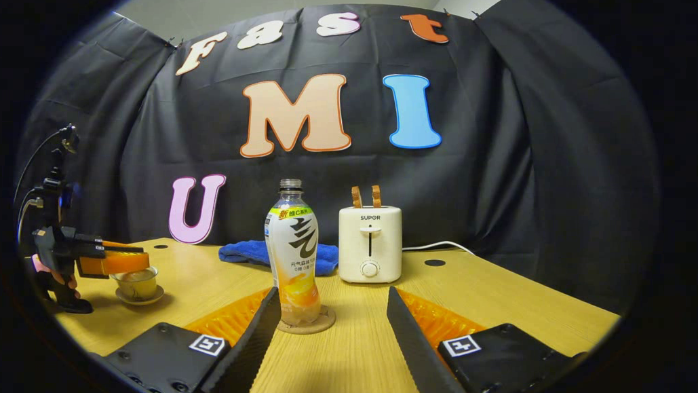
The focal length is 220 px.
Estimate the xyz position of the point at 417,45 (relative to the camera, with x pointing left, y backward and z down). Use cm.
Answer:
(-28.2, -63.7, -68.3)

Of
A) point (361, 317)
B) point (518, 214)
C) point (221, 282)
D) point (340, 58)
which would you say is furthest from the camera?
point (340, 58)

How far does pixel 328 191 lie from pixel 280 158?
0.215 m

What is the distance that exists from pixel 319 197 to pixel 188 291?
496 mm

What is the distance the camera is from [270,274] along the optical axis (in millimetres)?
463

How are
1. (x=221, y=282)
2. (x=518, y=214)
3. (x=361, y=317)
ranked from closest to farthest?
(x=361, y=317)
(x=221, y=282)
(x=518, y=214)

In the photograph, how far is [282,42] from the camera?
0.704 metres

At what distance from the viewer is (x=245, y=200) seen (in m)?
0.725

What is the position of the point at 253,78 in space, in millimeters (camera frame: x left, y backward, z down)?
(388, -713, -556)

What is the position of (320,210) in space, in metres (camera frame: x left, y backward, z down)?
(0.092, -0.698, 0.053)

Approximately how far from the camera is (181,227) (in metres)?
0.705

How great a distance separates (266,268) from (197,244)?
45.1cm

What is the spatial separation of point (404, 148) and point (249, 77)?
2.343 feet

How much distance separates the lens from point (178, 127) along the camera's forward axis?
29.42 inches

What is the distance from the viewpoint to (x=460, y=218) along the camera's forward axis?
2.087 ft

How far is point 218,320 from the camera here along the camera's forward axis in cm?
8.4

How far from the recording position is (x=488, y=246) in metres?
0.617

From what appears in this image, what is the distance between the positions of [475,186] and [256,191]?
74.4cm

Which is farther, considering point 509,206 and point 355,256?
point 509,206

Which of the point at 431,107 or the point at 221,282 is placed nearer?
the point at 221,282

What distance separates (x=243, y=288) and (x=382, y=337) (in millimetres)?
289

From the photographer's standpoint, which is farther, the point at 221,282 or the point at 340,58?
the point at 340,58

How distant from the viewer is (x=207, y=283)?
35.6 centimetres
